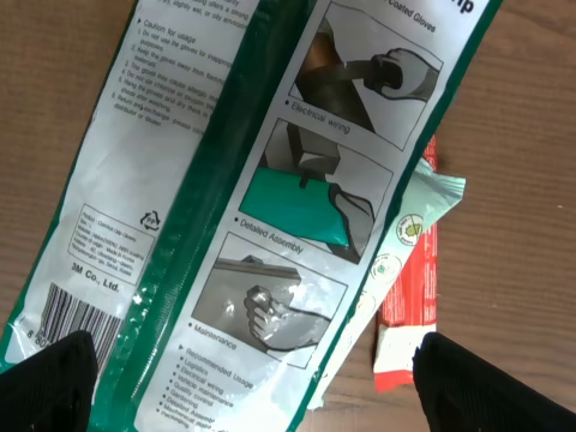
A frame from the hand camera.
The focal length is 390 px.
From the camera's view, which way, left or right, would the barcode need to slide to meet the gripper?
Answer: right
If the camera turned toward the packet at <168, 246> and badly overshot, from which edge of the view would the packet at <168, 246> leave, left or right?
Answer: right
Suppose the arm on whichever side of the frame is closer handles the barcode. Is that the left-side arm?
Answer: yes
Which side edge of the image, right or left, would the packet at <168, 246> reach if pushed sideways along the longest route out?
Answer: right
